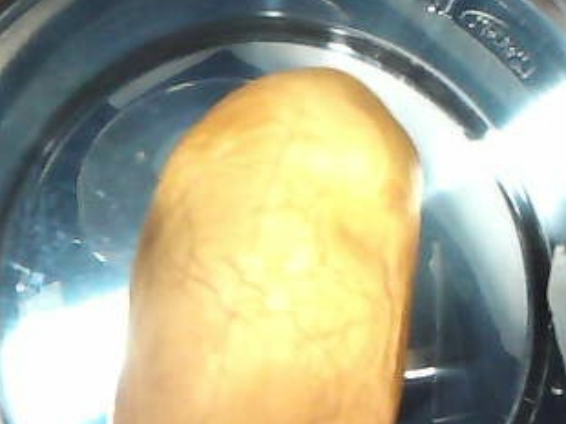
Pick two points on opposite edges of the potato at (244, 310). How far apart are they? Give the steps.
Real size ≈ 4.7 cm
Opposite edges: (130, 294), (408, 334)
Size in pixels = √((408 − 130)² + (334 − 294)²) = 281 px
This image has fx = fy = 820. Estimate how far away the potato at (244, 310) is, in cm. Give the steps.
Depth = focal length × real size / size in pixels = 820 × 4.7 / 281 = 13.7 cm
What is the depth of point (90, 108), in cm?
18.6
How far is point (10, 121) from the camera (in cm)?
17.9
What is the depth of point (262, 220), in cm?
13.0
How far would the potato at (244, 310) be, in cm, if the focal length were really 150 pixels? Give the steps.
Depth = focal length × real size / size in pixels = 150 × 4.7 / 281 = 2.5 cm
